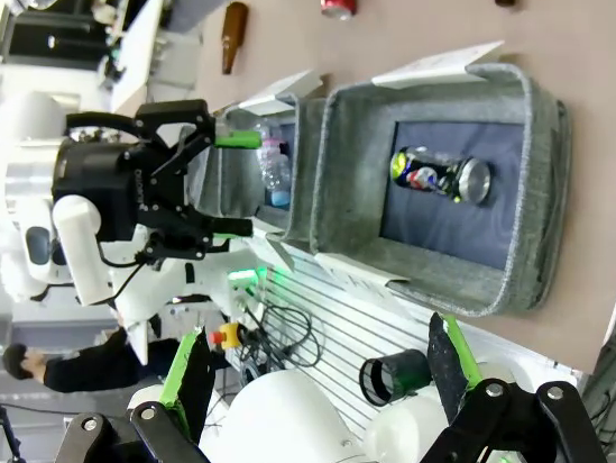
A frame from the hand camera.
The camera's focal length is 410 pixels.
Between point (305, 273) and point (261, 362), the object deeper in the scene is point (261, 362).
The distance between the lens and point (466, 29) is 44.1 cm.
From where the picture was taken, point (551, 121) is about 31.3 cm away.
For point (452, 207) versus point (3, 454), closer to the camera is point (452, 207).
